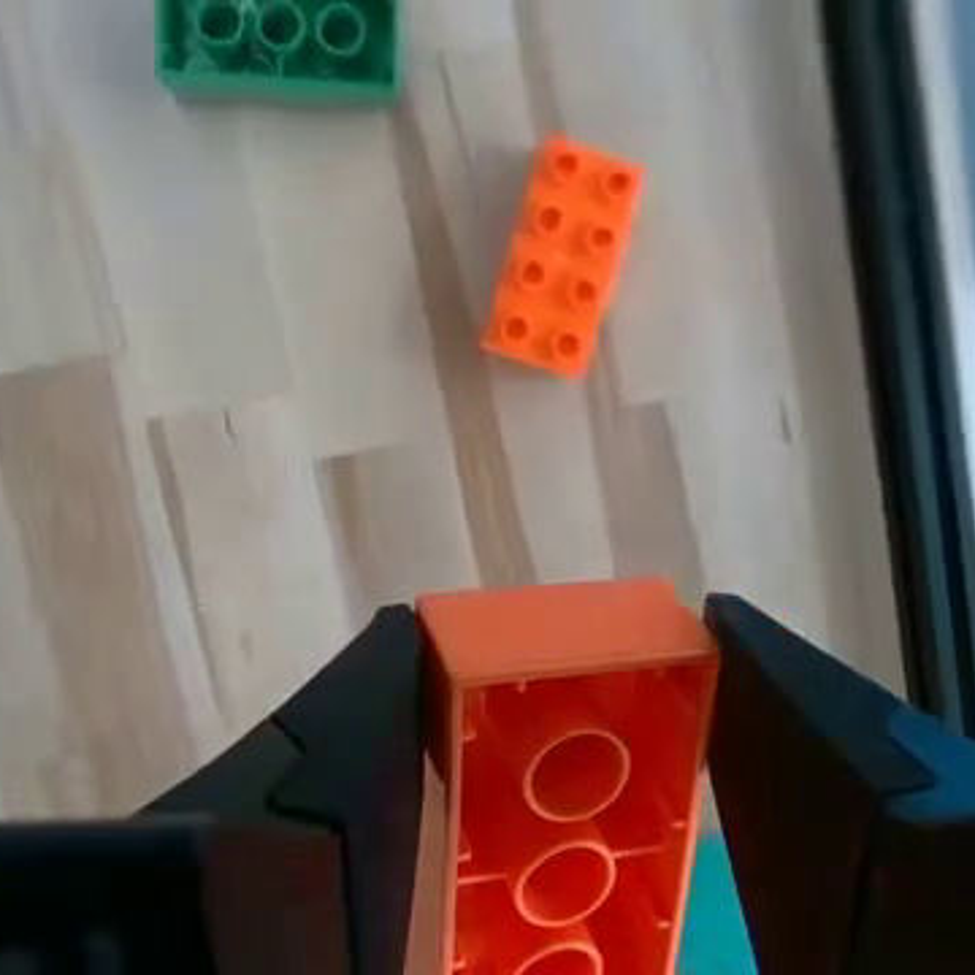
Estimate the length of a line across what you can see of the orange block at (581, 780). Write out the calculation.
Real span: about 2.7 cm
Edges: (449, 790), (698, 773)
Apparent span = sqrt((698 - 449)^2 + (790 - 773)^2) = 250 px
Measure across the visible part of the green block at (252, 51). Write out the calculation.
Real span: about 6.4 cm
Edges: (158, 51), (396, 51)
Apparent span = 396 - 158 = 238 px
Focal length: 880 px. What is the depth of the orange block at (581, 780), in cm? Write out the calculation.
Distance from the camera = focal length * real span / apparent span = 880 * 2.7 / 250 = 9.5 cm
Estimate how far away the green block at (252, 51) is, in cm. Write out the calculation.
Distance from the camera = focal length * real span / apparent span = 880 * 6.4 / 238 = 23.7 cm
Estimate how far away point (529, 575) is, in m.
0.287
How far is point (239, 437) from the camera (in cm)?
26.8
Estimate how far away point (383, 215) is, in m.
0.266
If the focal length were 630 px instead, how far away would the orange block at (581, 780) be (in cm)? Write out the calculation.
Distance from the camera = focal length * real span / apparent span = 630 * 2.7 / 250 = 6.8 cm
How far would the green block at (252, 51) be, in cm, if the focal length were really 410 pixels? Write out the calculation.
Distance from the camera = focal length * real span / apparent span = 410 * 6.4 / 238 = 11.0 cm
